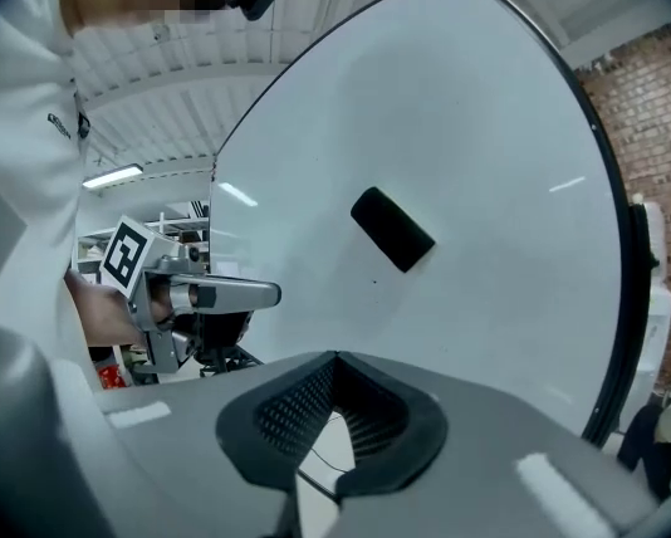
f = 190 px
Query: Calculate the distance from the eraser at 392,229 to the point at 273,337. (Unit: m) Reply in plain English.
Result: About 0.389 meters, straight-line.
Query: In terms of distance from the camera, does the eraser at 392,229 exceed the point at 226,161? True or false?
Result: False
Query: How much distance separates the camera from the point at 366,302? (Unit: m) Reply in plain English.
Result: Maybe 0.286 meters.
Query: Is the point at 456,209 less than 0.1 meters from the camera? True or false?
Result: False
